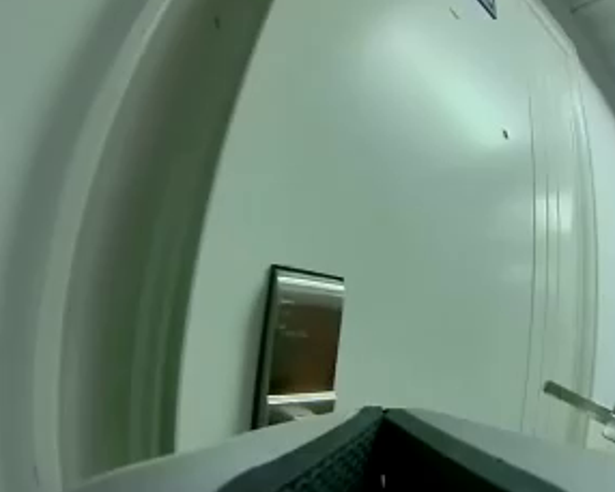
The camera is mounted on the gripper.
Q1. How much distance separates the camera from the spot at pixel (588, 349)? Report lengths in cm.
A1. 61.5 cm

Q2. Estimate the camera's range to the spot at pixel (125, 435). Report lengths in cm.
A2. 23.6 cm

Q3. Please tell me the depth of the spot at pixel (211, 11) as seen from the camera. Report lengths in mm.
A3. 306 mm

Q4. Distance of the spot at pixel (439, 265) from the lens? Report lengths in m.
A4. 0.354 m

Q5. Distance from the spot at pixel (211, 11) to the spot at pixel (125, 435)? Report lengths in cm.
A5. 40.6 cm

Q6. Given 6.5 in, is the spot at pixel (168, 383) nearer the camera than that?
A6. no

